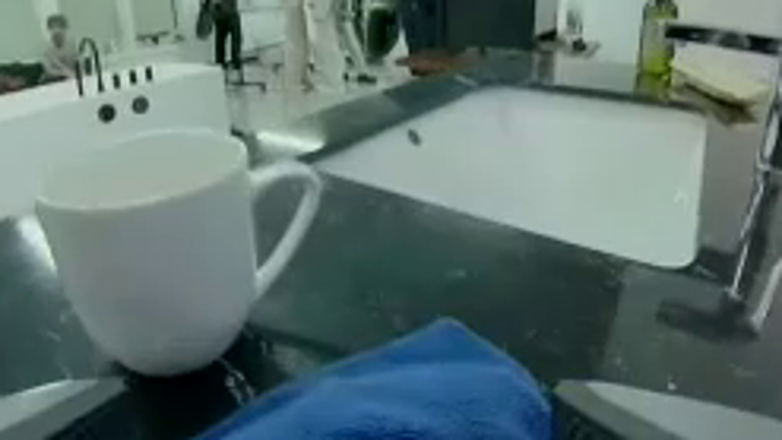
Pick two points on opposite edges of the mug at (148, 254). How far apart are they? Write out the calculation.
Real span ≈ 9.6 cm
Edge pixels: (101, 350), (212, 129)
Span in the image = √((212 − 101)² + (350 − 129)²) = 247 px
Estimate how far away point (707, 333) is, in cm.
17.6
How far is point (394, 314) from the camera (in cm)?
21.2
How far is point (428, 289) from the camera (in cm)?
22.9
